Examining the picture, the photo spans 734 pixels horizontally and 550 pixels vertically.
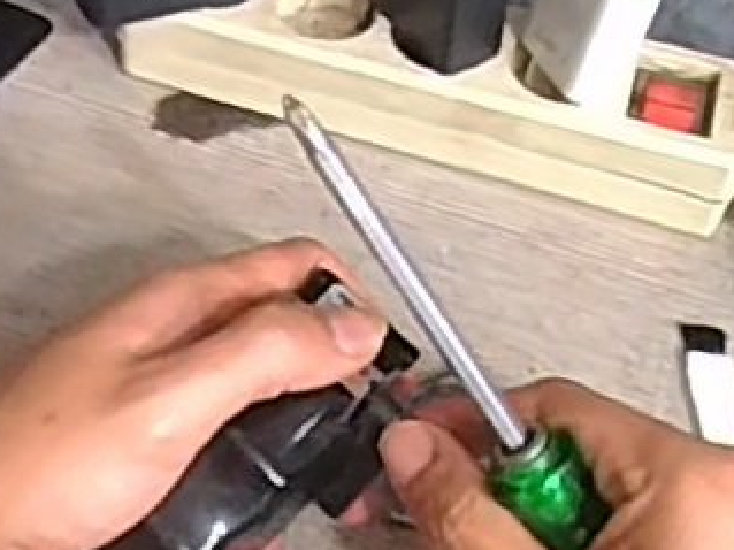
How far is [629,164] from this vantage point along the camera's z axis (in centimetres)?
47.4

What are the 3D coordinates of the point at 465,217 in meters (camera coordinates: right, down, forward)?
(0.035, -0.020, 0.481)

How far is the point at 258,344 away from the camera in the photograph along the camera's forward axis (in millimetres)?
339

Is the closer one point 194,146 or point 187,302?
point 187,302

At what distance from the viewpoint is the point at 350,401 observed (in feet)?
1.176

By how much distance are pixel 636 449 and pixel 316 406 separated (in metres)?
0.085

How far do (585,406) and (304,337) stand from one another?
0.233ft

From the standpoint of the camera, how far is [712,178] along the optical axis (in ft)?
1.539

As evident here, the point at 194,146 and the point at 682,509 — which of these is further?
the point at 194,146

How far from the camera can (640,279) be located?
47.9 centimetres

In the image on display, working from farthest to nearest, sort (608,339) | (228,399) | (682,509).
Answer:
(608,339)
(228,399)
(682,509)

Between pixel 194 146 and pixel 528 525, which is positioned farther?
pixel 194 146

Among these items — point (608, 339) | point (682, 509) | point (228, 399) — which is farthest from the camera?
point (608, 339)

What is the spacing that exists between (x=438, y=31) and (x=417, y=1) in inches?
0.57

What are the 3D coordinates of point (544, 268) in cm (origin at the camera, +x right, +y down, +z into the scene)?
(6.1, -0.2, 47.7)

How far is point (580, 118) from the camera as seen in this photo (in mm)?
472

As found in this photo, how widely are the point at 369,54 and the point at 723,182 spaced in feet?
0.426

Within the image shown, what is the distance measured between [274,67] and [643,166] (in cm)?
13.5

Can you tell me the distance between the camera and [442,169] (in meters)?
0.498

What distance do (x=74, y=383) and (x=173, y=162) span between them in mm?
170

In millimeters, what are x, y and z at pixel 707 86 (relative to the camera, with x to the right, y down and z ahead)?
(120, -67, 489)

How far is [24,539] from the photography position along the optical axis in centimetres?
33.3

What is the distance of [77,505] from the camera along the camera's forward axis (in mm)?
333
